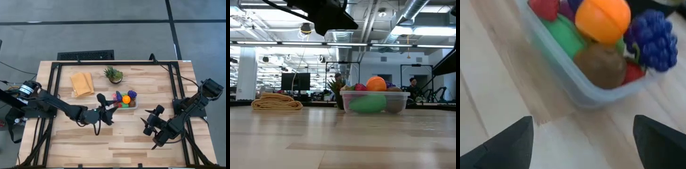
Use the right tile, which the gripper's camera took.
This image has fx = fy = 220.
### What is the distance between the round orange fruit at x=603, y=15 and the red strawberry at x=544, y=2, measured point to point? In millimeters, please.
That's roughly 63mm.

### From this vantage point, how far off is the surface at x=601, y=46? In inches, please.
The depth is 8.0in.

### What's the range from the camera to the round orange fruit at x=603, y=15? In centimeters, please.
20.3cm from the camera.

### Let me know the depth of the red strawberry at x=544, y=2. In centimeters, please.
Approximately 22.2cm.

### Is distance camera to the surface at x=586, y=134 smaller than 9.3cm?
no

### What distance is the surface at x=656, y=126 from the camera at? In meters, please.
The depth is 0.091m.

